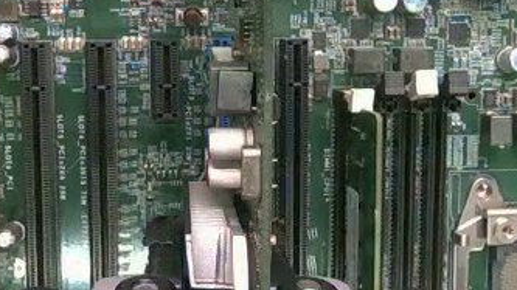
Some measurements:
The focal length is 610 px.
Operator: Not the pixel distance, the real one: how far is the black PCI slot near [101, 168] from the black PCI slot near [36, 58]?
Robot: 4.1 centimetres
